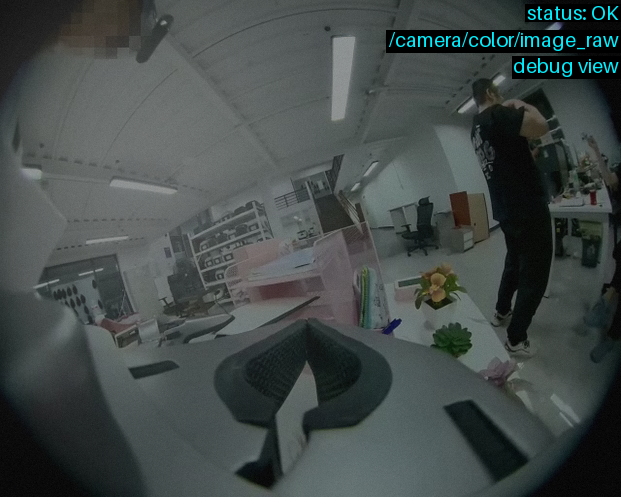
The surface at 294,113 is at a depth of 1.79m.
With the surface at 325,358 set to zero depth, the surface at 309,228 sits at 4.86m.
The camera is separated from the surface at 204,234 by 3.09m.
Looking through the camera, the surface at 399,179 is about 3.54m away.
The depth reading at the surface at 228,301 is 3.10m.
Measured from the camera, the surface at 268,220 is 3.23m away.
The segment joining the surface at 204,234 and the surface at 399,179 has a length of 5.32m.
